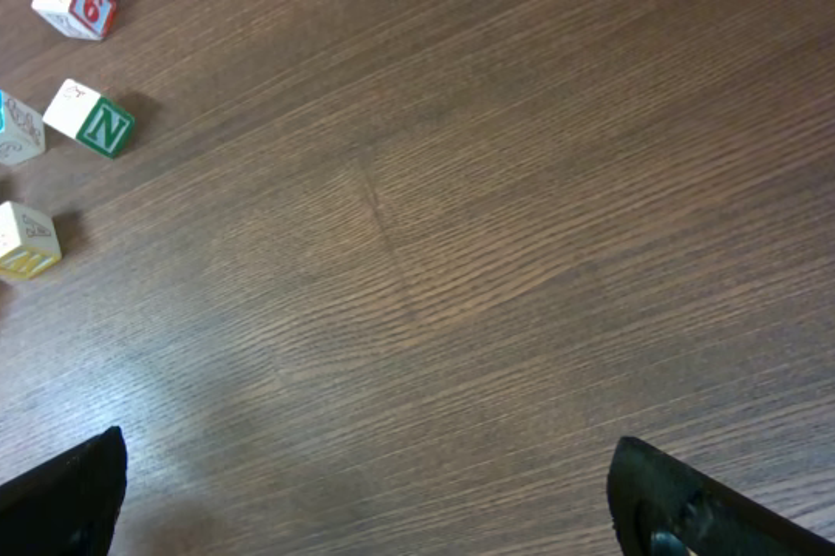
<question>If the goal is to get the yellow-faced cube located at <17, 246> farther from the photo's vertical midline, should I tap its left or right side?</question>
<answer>right</answer>
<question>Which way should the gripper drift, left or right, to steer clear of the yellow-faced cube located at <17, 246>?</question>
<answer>right</answer>
